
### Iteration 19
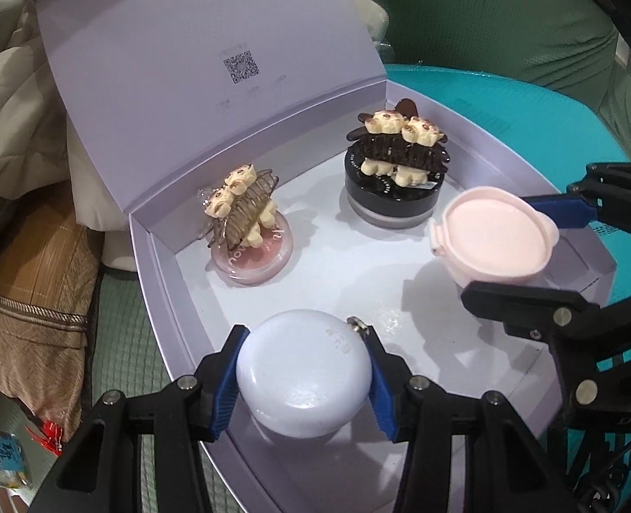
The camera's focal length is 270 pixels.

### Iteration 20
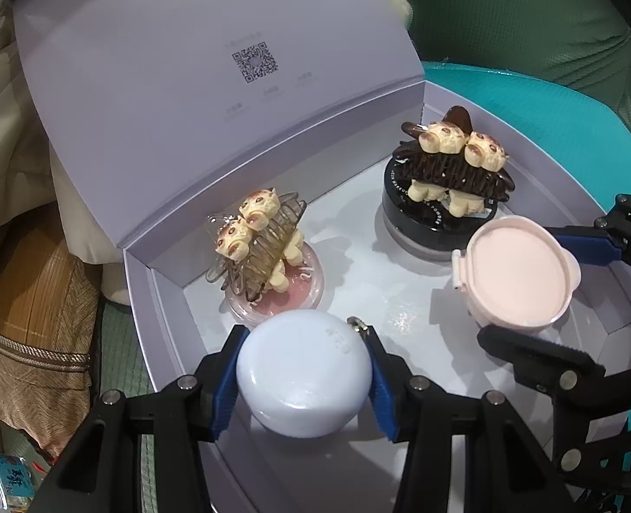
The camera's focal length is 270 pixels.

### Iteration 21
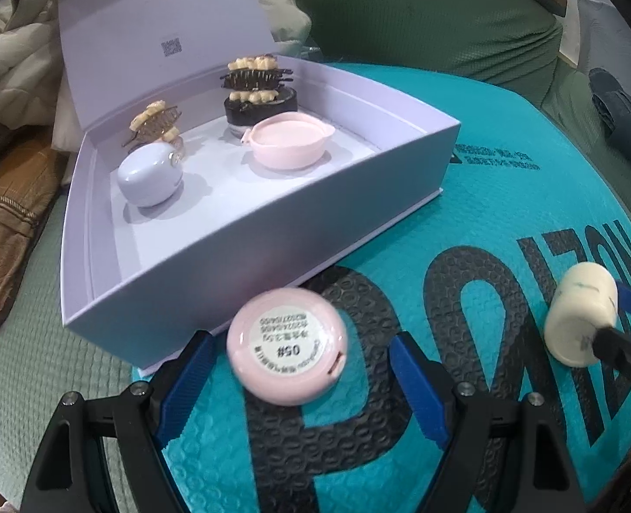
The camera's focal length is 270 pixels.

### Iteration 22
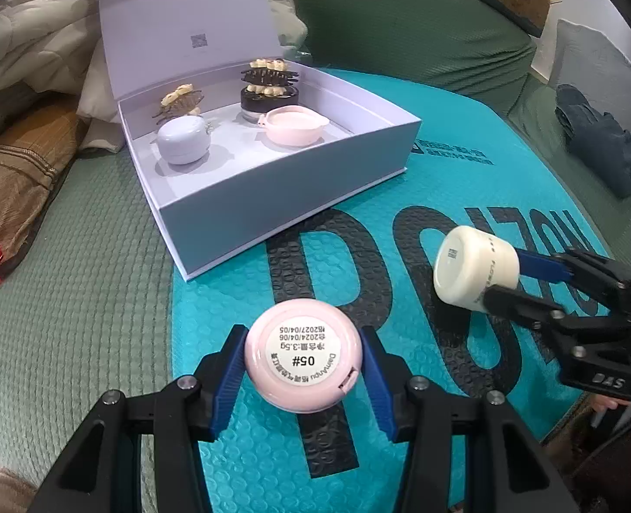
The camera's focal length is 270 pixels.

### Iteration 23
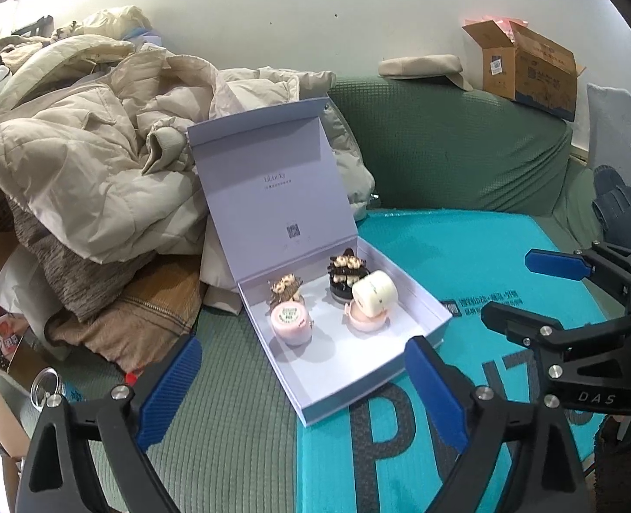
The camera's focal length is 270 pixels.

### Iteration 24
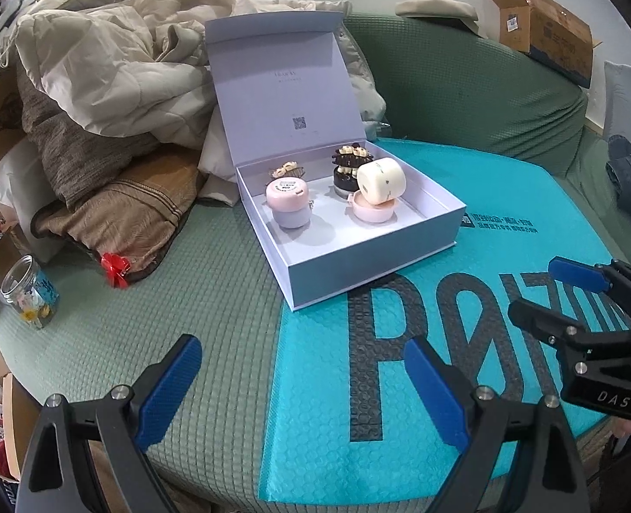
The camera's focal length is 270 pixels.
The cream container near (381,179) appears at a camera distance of 11.8 inches.
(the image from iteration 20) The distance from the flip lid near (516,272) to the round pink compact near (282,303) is 4.5 inches.
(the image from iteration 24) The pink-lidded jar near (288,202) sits 11.4 inches from the camera.
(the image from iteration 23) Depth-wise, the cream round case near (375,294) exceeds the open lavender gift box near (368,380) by 2.5 inches.
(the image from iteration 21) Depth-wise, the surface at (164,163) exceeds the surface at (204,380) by 2.1 inches.
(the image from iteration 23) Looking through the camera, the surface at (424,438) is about 9.5 inches away.
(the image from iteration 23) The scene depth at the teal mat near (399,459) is 8.9 inches.
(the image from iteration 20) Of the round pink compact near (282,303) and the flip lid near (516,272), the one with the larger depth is the round pink compact.
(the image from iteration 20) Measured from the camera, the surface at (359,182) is 6.9 inches away.
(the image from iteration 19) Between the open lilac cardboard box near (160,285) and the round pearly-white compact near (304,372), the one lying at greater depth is the open lilac cardboard box.
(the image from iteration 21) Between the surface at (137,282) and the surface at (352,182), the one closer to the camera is the surface at (137,282).
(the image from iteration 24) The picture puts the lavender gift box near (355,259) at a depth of 9.5 inches.
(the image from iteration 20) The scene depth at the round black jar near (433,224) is 4.7 inches.
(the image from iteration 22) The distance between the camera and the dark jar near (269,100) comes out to 9.5 inches.
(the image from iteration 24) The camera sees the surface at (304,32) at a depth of 13.3 inches.
